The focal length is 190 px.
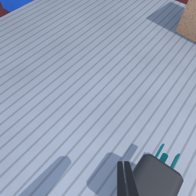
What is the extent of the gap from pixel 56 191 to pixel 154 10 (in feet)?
0.93

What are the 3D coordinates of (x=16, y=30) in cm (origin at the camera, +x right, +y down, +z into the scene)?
(-11.0, -9.1, 25.5)

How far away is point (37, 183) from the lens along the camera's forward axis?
0.15m

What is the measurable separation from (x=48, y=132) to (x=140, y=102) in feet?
0.31

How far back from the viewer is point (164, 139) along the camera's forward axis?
0.559 ft

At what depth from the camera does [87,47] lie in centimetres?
23.9

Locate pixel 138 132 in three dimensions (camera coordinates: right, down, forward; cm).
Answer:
(3.8, 3.2, 17.4)

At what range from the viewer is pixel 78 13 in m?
0.28

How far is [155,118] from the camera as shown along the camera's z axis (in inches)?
7.18

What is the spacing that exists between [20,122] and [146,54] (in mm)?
165

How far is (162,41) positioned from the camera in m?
0.25

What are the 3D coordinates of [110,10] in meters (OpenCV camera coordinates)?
(0.020, -0.136, 0.288)

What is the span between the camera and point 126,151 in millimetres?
164

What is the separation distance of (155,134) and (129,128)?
0.03 m

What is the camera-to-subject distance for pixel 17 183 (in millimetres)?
148

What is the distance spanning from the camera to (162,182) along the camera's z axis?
0.379 ft

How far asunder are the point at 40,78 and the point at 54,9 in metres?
0.14
